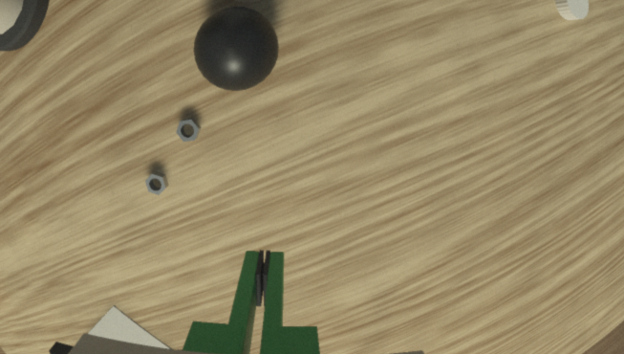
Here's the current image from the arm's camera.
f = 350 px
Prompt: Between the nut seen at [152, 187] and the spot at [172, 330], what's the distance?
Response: 160 mm

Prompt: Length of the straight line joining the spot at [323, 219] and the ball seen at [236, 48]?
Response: 157 mm

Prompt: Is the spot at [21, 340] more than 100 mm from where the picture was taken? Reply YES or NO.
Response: YES

